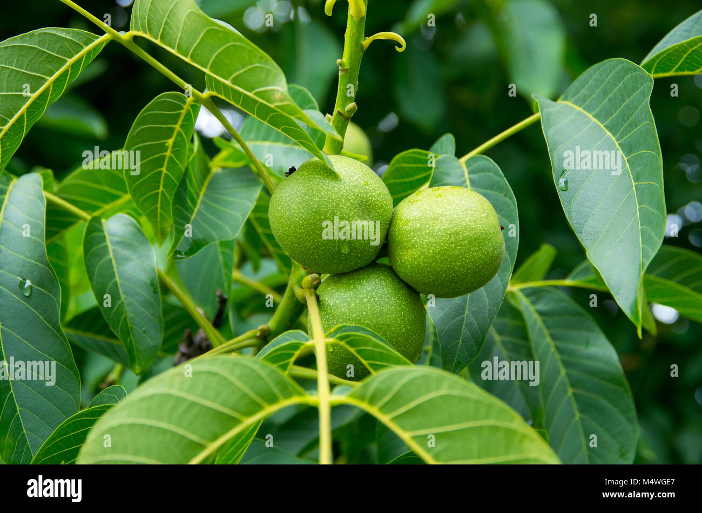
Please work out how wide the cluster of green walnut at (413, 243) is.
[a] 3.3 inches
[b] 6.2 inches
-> a
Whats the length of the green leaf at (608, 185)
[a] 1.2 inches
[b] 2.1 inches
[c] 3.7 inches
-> c
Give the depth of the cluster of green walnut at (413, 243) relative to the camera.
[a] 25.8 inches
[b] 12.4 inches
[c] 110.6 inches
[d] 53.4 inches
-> b
